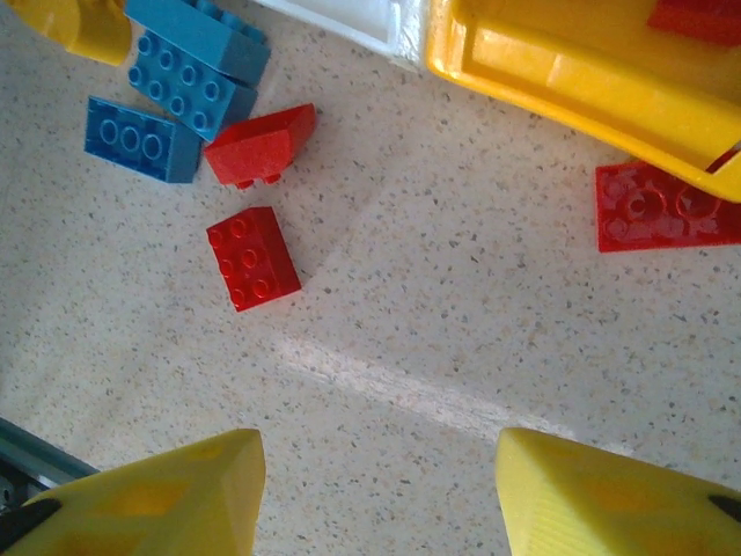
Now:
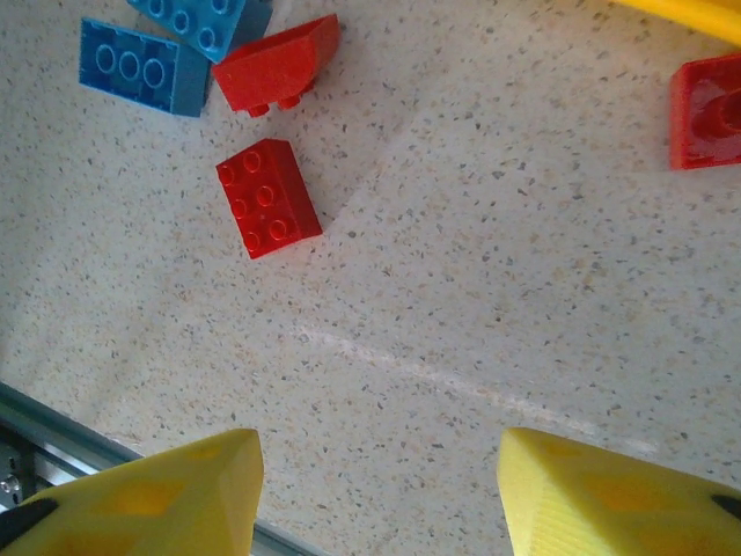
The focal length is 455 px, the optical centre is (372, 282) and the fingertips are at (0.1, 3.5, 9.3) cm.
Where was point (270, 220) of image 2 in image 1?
[254, 279]
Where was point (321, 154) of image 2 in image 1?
[300, 219]
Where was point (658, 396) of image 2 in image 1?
[594, 440]
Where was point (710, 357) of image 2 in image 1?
[636, 406]
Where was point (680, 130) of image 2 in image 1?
[602, 215]
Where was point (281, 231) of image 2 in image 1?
[264, 289]
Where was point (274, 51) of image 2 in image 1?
[259, 139]
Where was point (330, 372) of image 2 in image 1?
[309, 413]
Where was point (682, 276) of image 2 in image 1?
[610, 336]
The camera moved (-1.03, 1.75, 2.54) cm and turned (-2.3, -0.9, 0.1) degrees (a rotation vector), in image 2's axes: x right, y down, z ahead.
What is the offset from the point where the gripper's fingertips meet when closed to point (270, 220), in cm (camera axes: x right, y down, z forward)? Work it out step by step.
Same point in image 1: (254, 279)
Lens distortion: small
Without the rotation = (254, 279) rotated by (2.3, 0.9, -0.1) degrees = (261, 261)
Shift in y = 261 - 220 = 41 px
Pixels from centre = 261 - 282 = -21 px
Depth = (focal length × move down - pixels from centre × move ahead) / shift = (455 × 1.75 - (-21) × 2.54) / 41 = (796.25 - (-53.34)) / 41 = 849.59 / 41 = 20.7 cm
Right of the camera = (x - centre x) × depth / focal length = (270 - 372) × 20.7 / 455 = -4.6 cm
Down from the camera = (y - centre y) × depth / focal length = (220 - 282) × 20.7 / 455 = -2.8 cm
Offset = (right, down, depth) - fingertips = (-4.6, -2.8, 20.7) - (0.1, 3.5, 9.3) = (-4.7, -6.3, 11.4) cm
Would the fingertips close on that exact spot? no
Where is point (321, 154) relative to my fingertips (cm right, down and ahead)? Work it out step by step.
Same point in image 1: (300, 219)
Lens distortion: small
Without the rotation = (300, 219) rotated by (2.3, 0.9, -0.1) degrees = (307, 201)
Shift in y = 201 - 154 = 47 px
Pixels from centre = 201 - 282 = -81 px
Depth = (focal length × move down - pixels from centre × move ahead) / shift = (455 × 1.75 - (-81) × 2.54) / 47 = (796.25 - (-205.74)) / 47 = 1001.99 / 47 = 21.3 cm
Right of the camera = (x - centre x) × depth / focal length = (321 - 372) × 21.3 / 455 = -2.4 cm
Down from the camera = (y - centre y) × depth / focal length = (154 - 282) × 21.3 / 455 = -6.0 cm
Offset = (right, down, depth) - fingertips = (-2.4, -6.0, 21.3) - (0.1, 3.5, 9.3) = (-2.5, -9.5, 12.0) cm
Would the fingertips close on that exact spot? no
